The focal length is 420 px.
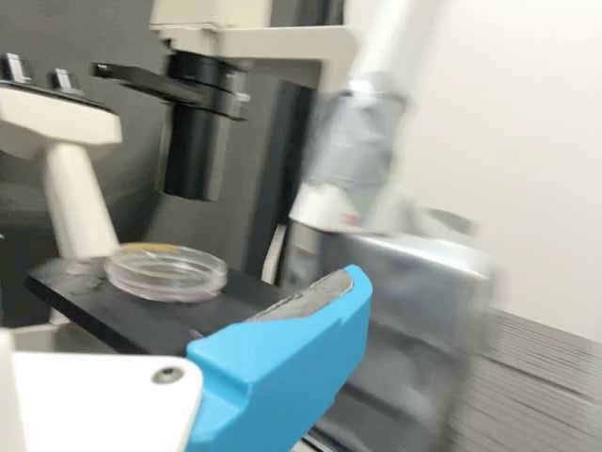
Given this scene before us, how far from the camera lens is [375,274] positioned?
236 millimetres

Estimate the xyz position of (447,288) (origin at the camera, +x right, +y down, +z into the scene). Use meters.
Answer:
(0.075, 0.032, 0.217)

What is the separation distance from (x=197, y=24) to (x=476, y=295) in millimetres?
264

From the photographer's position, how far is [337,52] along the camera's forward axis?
0.259 meters

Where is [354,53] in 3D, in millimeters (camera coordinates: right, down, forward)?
(32, -102, 254)

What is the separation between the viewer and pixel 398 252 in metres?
0.231

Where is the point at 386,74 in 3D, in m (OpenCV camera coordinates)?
(0.048, -0.084, 0.239)

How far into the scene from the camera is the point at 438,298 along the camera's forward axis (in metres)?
0.219

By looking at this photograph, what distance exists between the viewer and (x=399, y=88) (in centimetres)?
24.5

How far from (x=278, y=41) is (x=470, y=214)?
0.555 meters

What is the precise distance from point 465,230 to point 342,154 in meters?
0.162

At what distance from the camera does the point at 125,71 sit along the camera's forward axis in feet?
0.928

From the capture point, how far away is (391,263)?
0.231 metres

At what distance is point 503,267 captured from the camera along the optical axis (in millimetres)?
704

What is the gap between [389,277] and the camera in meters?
0.232
